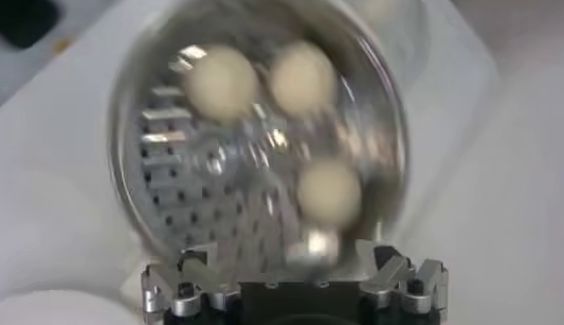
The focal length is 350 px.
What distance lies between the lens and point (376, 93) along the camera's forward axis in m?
0.388

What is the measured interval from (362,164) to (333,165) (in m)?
0.042

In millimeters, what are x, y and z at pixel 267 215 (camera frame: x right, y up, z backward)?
(-17, -59, -385)

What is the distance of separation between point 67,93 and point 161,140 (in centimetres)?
20.4

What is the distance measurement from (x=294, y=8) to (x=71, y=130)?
325mm

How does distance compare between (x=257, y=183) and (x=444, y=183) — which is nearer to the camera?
(x=257, y=183)

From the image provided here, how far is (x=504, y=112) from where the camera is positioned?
0.661m

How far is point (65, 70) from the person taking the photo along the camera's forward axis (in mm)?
454

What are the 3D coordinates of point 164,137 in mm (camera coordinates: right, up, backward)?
(-119, 26, -350)

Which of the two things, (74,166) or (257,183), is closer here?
(257,183)

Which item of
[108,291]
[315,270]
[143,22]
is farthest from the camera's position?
[143,22]

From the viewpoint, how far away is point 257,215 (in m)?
0.381

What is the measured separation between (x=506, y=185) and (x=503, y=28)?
1.626 feet

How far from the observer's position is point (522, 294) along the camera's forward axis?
1.672 feet

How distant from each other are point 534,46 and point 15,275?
982 mm

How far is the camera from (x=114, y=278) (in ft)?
1.472

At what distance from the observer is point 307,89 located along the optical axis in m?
0.353

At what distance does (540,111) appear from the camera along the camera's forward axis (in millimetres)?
603

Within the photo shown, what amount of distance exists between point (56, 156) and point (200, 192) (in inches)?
8.83

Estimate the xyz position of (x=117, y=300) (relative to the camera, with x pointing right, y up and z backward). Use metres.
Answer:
(-0.216, -0.181, -0.446)

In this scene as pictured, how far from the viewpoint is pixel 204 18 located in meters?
0.341

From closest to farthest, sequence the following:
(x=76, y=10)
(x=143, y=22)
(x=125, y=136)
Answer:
(x=125, y=136)
(x=143, y=22)
(x=76, y=10)

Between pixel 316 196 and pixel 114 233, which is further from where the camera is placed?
pixel 114 233
